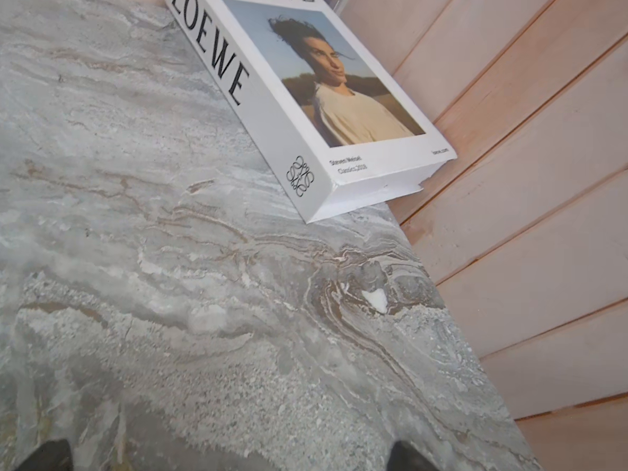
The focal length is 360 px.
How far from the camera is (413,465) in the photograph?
8.8 centimetres

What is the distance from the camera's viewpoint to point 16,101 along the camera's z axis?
0.193m

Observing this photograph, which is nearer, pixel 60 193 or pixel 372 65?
pixel 60 193

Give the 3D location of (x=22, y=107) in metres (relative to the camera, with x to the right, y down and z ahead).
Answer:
(-0.184, -0.077, 0.194)

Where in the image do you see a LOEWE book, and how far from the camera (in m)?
[308, 81], 0.310 m

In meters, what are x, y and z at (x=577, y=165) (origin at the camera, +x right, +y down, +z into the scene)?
(0.184, -0.046, 0.314)

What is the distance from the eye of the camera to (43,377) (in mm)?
129

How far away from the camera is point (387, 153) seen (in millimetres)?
308

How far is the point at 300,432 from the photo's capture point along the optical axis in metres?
0.183

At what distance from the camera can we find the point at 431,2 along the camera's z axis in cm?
38.2

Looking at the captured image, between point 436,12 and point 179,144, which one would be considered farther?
point 436,12

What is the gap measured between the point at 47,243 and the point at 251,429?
0.449 feet

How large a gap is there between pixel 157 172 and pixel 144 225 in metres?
0.043

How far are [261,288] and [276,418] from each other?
0.071 m

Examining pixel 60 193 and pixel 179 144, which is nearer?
pixel 60 193

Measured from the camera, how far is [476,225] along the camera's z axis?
14.25 inches

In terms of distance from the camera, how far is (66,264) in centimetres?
15.9

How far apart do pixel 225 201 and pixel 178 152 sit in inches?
1.92
